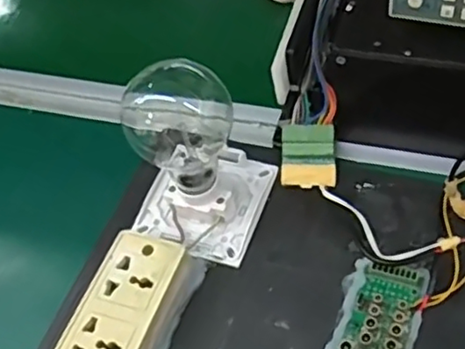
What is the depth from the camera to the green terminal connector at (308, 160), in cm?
48.2
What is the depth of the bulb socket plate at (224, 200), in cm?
46.8
